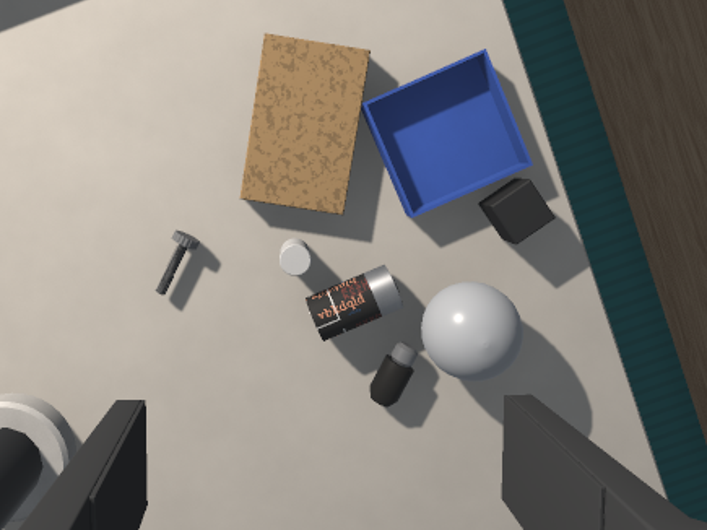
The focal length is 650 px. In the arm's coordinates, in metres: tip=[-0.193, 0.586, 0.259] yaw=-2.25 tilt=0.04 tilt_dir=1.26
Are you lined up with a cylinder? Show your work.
Cylinder: at (294, 257)
Spot straight below the gripper: (301, 251)
Gap right in the picture ≈ -0.005 m
Gap up in the picture ≈ -0.004 m
Picture right, in the arm's axes = (cos(yaw), sin(yaw)) = (cos(-2.25), sin(-2.25)) = (-0.628, -0.778)
Picture up, in the arm's axes = (-sin(yaw), cos(yaw)) = (0.778, -0.628)
Move = gap right * picture right + gap up * picture up = -0.005 * (-0.628, -0.778) + (-0.004) * (0.778, -0.628) = (0.000, 0.006) m
Target = tip + move = (-0.193, 0.586) + (0.000, 0.006) = (-0.193, 0.592) m
Length of the move = sqrt(0.000^2 + 0.006^2) = 0.006 m
Lined up (within 0.02 m)? 0.006 < 0.02, so yes
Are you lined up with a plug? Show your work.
Plug: at (394, 374)
Spot straight below the gripper: (301, 251)
Gap right in the picture ≈ 0.065 m
Gap up in the picture ≈ -0.089 m
Picture right, in the arm's axes = (cos(yaw), sin(yaw)) = (cos(-2.25), sin(-2.25)) = (-0.628, -0.778)
Picture up, in the arm's axes = (-sin(yaw), cos(yaw)) = (0.778, -0.628)
Move = gap right * picture right + gap up * picture up = 0.065 * (-0.628, -0.778) + (-0.089) * (0.778, -0.628) = (-0.110, 0.005) m
Target = tip + move = (-0.193, 0.586) + (-0.110, 0.005) = (-0.303, 0.591) m
Length of the move = sqrt((-0.110)^2 + 0.005^2) = 0.110 m
Lined up (within 0.02 m)? 0.110 >= 0.02, so no
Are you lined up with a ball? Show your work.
Ball: at (472, 330)
Spot straight below the gripper: (301, 251)
Gap right in the picture ≈ 0.107 m
Gap up in the picture ≈ -0.046 m
Picture right, in the arm's axes = (cos(yaw), sin(yaw)) = (cos(-2.25), sin(-2.25)) = (-0.628, -0.778)
Picture up, in the arm's axes = (-sin(yaw), cos(yaw)) = (0.778, -0.628)
Move = gap right * picture right + gap up * picture up = 0.107 * (-0.628, -0.778) + (-0.046) * (0.778, -0.628) = (-0.103, -0.054) m
Target = tip + move = (-0.193, 0.586) + (-0.103, -0.054) = (-0.296, 0.532) m
Length of the move = sqrt((-0.103)^2 + (-0.054)^2) = 0.116 m
Lined up (within 0.02 m)? 0.116 >= 0.02, so no
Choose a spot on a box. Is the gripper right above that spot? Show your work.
Box: at (304, 124)
Spot straight below the gripper: (301, 251)
Gap right in the picture ≈ 0.003 m
Gap up in the picture ≈ 0.086 m
Picture right, in the arm's axes = (cos(yaw), sin(yaw)) = (cos(-2.25), sin(-2.25)) = (-0.628, -0.778)
Picture up, in the arm's axes = (-sin(yaw), cos(yaw)) = (0.778, -0.628)
Move = gap right * picture right + gap up * picture up = 0.003 * (-0.628, -0.778) + 0.086 * (0.778, -0.628) = (0.065, -0.056) m
Target = tip + move = (-0.193, 0.586) + (0.065, -0.056) = (-0.128, 0.530) m
Length of the move = sqrt(0.065^2 + (-0.056)^2) = 0.086 m
Lined up (within 0.02 m)? 0.086 >= 0.02, so no
